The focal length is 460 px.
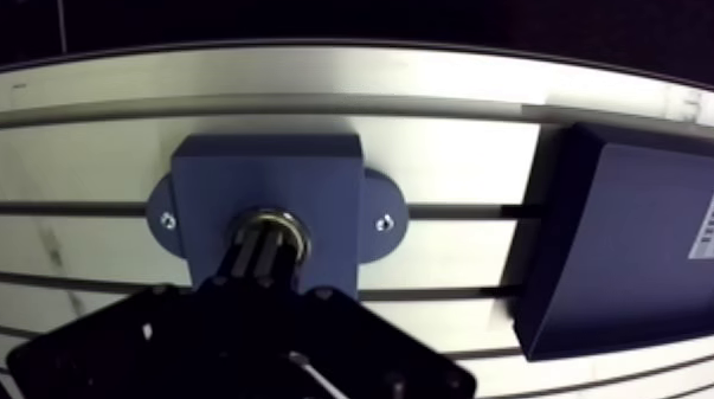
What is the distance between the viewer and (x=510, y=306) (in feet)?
0.791

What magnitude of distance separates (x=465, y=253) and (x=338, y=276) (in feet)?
0.228

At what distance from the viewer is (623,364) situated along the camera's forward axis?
28.1cm

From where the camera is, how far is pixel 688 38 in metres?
0.174

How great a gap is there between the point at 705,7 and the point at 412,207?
18.9 centimetres

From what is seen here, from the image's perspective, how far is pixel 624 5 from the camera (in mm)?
167

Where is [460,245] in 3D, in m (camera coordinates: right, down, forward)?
(0.051, 0.023, 0.219)

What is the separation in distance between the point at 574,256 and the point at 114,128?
0.236 metres

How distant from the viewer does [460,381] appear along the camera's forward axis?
0.093 metres

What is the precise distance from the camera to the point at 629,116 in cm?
19.1

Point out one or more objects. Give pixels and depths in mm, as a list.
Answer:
- navy tray [629, 255]: 223 mm

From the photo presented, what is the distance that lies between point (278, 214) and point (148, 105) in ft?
0.257

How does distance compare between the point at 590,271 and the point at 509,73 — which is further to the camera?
the point at 590,271

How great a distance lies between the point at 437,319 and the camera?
24.2 cm

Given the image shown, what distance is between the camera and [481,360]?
263 mm

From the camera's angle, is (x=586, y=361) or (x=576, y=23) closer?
(x=576, y=23)

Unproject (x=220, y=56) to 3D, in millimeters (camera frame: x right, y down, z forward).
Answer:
(-54, -58, 170)
